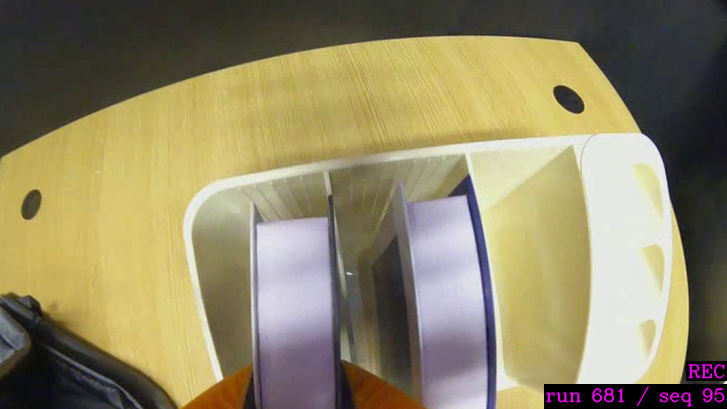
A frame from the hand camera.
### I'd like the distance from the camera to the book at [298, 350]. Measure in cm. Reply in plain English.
11.6cm, roughly.

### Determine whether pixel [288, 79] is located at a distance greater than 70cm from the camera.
no

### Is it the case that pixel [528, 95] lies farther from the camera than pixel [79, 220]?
yes

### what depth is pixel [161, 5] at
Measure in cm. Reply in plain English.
The camera is 26.7cm from pixel [161, 5].

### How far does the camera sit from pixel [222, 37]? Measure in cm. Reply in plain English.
Somewhere near 36.6cm.

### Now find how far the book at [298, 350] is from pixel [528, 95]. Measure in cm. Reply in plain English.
Estimated: 49.5cm.

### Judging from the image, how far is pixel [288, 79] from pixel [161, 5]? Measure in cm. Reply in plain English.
It comes to 20.9cm.

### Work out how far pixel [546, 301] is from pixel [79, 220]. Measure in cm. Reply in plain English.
I get 56.8cm.

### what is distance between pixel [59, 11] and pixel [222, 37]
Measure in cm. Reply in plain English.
21.4cm or so.

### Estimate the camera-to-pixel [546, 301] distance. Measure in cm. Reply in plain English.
Close to 25.9cm.

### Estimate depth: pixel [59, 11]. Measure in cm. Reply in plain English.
The camera is 19.4cm from pixel [59, 11].

